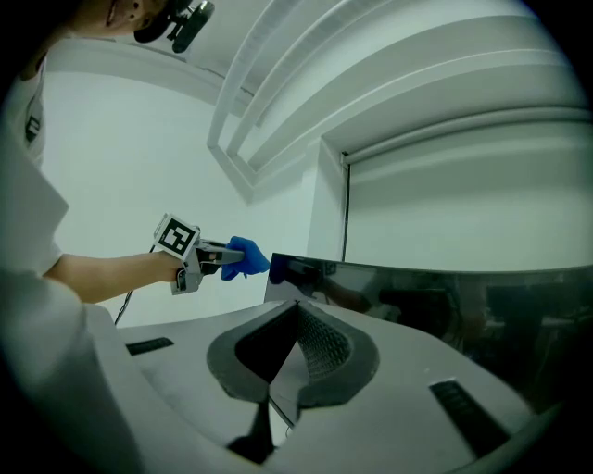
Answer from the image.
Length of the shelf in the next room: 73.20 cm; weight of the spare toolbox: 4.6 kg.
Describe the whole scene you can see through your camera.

A wide, fisheye view shows a pale room with white pipes near the ceiling and a roller blind on the right. On the left, a person's arm reaches out with a handheld gripper that carries a black-and-white square marker and meets something bright blue. A glossy dark panel stretches across the right side, behind the pale gripper body in the foreground.

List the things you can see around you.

A person's arm, a handheld gripper with a square marker, a blue item, a glossy dark panel, a roller blind, white pipes and pale walls.

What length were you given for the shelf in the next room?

73.20 cm

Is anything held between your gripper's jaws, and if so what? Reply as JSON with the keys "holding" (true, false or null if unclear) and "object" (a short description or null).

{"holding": null, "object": null}

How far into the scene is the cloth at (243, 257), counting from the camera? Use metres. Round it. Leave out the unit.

0.33

